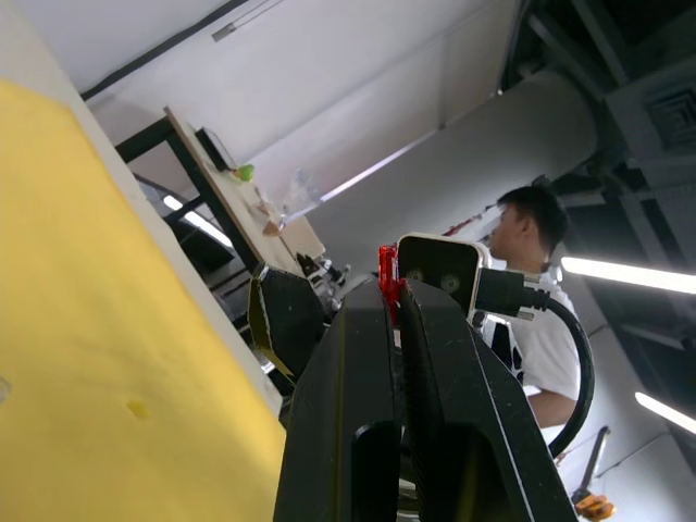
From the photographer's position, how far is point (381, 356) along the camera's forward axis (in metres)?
0.067

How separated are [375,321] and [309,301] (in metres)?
0.101

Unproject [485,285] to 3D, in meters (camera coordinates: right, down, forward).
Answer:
(0.063, 0.011, 0.195)

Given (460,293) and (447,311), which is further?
(460,293)

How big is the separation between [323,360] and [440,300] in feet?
0.085

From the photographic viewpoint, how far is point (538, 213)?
114.2 cm

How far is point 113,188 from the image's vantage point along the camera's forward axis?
60.0 centimetres

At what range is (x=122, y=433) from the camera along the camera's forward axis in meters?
0.295

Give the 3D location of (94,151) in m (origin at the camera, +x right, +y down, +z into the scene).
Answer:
(-0.369, -0.161, 0.621)

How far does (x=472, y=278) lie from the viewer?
0.196 m

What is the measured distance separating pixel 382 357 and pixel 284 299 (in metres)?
0.095

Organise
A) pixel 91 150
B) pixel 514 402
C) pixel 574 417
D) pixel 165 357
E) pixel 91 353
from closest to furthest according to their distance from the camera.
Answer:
pixel 514 402
pixel 574 417
pixel 91 353
pixel 165 357
pixel 91 150

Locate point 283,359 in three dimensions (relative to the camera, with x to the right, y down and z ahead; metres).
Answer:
(-0.022, 0.034, 0.150)

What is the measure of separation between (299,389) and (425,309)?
2.6 cm

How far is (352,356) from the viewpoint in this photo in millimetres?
67

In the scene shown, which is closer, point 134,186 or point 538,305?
point 538,305

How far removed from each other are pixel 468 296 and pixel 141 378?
0.294 metres

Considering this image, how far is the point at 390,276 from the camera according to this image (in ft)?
0.327

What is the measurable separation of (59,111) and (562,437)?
705 millimetres

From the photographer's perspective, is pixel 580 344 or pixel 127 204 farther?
pixel 127 204

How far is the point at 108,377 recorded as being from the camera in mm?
321

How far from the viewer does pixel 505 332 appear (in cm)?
20.5

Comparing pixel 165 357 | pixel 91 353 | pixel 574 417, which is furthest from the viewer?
pixel 165 357
